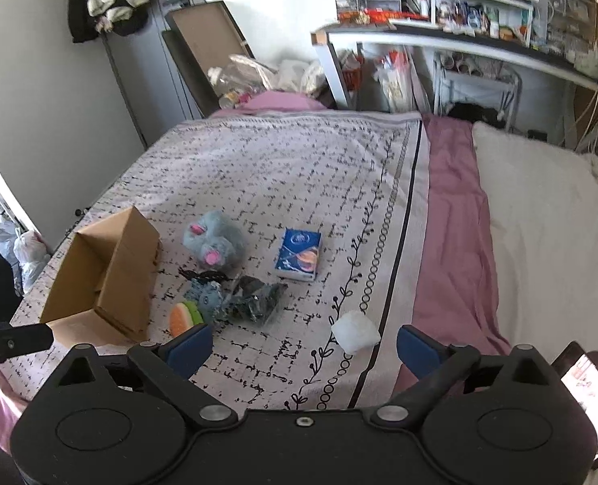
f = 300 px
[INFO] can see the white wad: 1
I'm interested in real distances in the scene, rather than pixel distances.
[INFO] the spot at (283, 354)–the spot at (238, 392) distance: 0.070 m
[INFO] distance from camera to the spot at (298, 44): 1.095 m
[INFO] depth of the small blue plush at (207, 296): 0.361 m
